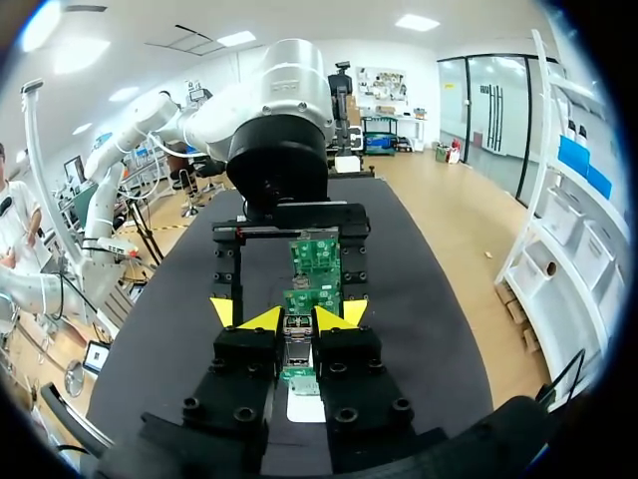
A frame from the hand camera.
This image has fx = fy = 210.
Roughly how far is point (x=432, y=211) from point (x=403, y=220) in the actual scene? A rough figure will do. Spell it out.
one hundred sixty-eight centimetres
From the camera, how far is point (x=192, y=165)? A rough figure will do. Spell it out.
two hundred twenty-four centimetres
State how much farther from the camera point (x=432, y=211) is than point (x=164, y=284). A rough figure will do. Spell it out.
one hundred forty-four centimetres
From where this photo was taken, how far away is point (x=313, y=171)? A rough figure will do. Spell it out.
thirteen centimetres
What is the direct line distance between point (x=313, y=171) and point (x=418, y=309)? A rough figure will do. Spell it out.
thirty centimetres
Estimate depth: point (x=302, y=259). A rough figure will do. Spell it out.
twenty-six centimetres
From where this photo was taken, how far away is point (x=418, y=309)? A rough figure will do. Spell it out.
thirty centimetres
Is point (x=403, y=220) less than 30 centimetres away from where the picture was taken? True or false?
false
